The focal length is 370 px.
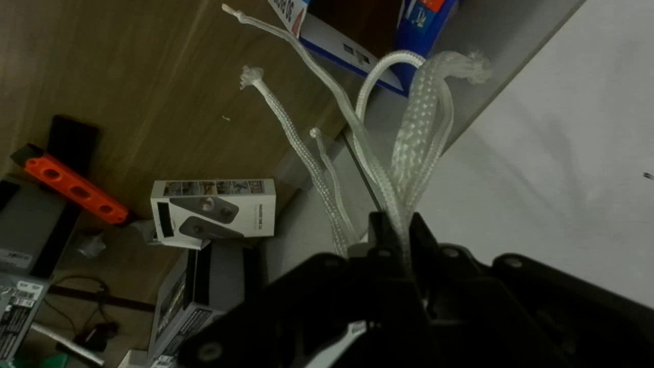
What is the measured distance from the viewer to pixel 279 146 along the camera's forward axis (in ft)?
2.489

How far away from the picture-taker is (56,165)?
0.641 meters

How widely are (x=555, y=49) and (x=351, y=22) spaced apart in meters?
0.320

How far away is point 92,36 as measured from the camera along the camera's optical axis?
56.7cm

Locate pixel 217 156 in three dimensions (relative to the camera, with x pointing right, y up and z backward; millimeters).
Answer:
(-219, 58, -740)

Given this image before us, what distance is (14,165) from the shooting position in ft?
2.177

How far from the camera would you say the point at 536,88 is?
1.454 ft

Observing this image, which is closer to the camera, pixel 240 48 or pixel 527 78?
pixel 527 78

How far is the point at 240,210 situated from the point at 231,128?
16.1 cm

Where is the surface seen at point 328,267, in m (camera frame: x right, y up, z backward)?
(0.000, -0.025, -0.117)

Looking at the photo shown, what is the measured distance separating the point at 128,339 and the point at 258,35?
0.895 metres

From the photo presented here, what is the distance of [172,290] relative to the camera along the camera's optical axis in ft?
2.638

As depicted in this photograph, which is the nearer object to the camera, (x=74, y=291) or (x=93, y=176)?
(x=93, y=176)

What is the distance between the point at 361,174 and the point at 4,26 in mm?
583

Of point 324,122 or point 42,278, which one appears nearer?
point 42,278

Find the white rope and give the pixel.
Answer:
(411, 140)

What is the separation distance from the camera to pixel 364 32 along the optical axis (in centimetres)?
64.7

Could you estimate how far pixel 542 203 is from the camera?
1.255 feet
